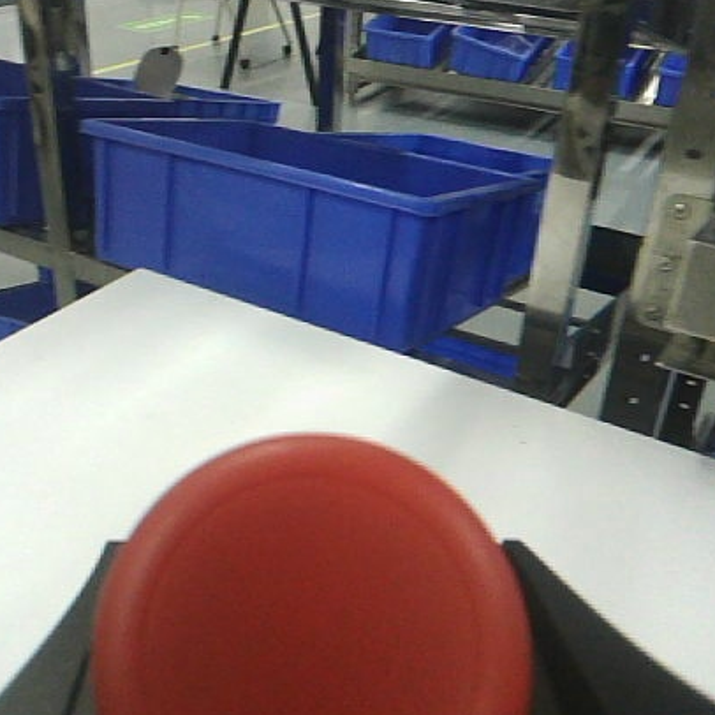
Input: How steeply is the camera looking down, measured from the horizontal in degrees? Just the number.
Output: 32
